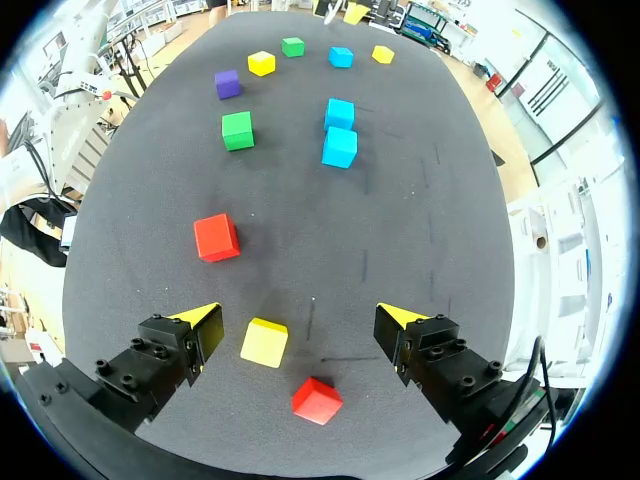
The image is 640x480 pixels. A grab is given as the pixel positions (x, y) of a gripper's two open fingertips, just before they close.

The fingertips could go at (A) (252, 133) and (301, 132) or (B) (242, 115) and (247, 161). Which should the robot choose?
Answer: B

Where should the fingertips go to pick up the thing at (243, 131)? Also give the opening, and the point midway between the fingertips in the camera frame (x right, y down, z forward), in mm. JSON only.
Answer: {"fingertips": [[217, 141], [262, 132]], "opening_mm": 51, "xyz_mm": [-74, -106, 207]}

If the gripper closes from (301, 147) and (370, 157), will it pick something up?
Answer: Yes

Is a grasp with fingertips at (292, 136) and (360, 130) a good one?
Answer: No

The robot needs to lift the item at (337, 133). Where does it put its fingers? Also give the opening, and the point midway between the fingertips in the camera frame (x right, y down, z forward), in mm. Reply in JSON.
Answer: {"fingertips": [[313, 147], [360, 157]], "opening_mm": 53, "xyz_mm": [33, -86, 213]}

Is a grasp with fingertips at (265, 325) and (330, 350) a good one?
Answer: No

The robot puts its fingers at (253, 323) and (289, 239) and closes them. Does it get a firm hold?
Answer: No

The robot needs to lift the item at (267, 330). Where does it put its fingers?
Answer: [[237, 329], [296, 346]]

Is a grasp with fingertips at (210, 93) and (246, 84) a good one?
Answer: Yes

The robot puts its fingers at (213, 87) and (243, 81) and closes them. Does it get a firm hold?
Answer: Yes

